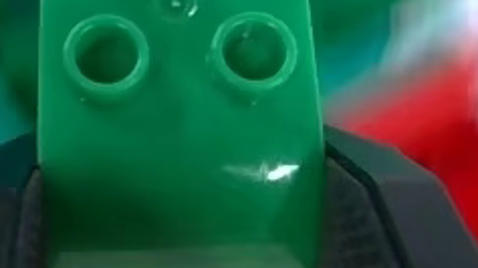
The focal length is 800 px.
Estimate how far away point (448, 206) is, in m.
0.07
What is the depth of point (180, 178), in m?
0.09
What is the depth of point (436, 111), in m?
0.16
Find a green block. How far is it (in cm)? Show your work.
Pixel: (178, 91)
Endpoints: (39, 71), (313, 65)
Size in pixels = sqrt((313 - 39)^2 + (71 - 65)^2) = 274 px
Real size ≈ 3.0 cm
Depth = focal length * real size / size in pixels = 800 * 3.0 / 274 = 8.8 cm
